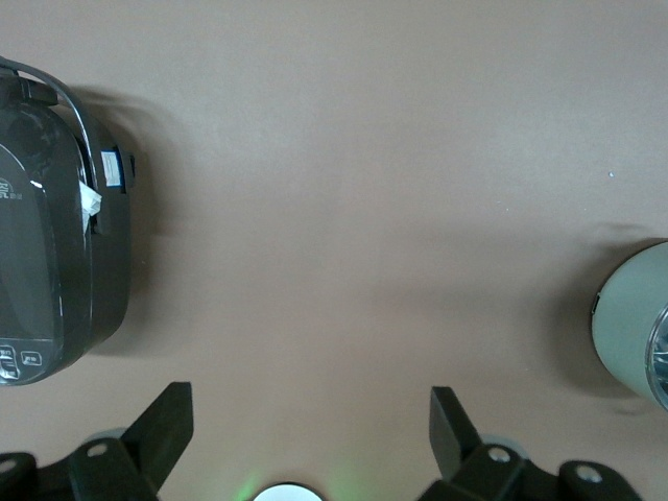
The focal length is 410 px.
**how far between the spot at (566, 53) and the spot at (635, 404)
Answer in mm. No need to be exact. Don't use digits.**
Five hundred seventy-two millimetres

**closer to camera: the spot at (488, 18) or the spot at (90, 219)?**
The spot at (90, 219)

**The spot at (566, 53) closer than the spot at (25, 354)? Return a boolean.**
False

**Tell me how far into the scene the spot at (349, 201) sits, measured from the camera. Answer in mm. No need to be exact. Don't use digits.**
Six hundred seventeen millimetres

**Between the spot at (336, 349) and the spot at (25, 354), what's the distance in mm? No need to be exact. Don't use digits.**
Four hundred fifteen millimetres

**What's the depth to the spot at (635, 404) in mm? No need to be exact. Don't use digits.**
Six hundred seventy millimetres

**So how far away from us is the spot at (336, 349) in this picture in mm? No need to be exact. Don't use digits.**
Six hundred sixty-four millimetres

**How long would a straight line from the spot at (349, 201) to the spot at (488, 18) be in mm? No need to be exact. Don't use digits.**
Three hundred twenty-three millimetres

